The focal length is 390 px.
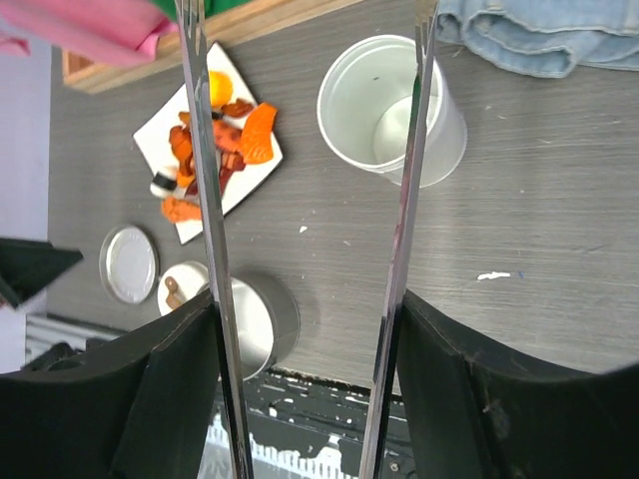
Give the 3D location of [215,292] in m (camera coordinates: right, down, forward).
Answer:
(-0.032, 0.016, 0.126)

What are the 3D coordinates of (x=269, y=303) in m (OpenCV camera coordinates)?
(-0.055, 0.073, 0.479)

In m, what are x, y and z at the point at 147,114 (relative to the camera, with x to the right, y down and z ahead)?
(-0.277, -0.216, 0.647)

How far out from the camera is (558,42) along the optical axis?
1.173 ft

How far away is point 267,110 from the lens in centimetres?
51.0

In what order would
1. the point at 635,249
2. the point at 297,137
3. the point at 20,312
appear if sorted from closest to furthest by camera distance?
the point at 635,249, the point at 297,137, the point at 20,312

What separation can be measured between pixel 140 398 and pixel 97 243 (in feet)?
2.401

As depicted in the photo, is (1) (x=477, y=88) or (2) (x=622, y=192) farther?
(1) (x=477, y=88)

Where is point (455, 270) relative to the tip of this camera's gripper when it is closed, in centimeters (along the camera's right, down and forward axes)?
(15.8, 1.2, 28.2)

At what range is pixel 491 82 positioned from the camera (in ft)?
1.354

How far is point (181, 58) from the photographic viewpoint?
0.594 metres

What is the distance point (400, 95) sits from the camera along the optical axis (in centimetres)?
43.3

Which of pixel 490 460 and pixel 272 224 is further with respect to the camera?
pixel 272 224

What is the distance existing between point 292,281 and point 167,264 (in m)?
0.232

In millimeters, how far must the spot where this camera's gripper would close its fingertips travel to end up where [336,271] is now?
349

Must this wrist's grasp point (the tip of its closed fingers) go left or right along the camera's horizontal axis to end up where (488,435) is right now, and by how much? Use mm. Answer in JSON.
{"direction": "right", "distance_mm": 32}

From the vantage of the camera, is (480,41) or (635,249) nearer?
(635,249)

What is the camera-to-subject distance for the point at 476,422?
0.070m

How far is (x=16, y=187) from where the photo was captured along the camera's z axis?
2.554 feet

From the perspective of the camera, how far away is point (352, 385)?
0.490 meters

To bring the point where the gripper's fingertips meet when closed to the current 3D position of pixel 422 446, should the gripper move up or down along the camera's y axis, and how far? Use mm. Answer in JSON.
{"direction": "down", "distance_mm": 36}

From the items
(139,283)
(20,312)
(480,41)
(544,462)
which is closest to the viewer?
(544,462)

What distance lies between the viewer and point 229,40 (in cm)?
54.8

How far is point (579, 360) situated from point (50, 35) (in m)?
0.661

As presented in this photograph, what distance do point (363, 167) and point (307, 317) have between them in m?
0.261

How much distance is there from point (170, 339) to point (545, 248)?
15.87 inches

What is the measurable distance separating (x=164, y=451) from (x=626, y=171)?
1.447 feet
